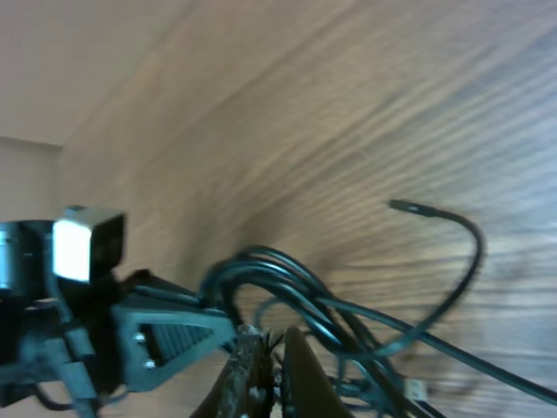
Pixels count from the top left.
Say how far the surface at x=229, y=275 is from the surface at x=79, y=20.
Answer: 487 mm.
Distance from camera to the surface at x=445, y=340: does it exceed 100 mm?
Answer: Yes.
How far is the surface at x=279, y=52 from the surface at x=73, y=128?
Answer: 594 mm.
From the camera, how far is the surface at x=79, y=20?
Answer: 520 mm.
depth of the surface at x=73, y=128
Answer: 786 mm.
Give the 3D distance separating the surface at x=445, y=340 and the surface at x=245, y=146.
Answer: 265 mm.
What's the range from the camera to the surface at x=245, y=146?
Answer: 407 mm.
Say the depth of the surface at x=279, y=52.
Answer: 376 mm.
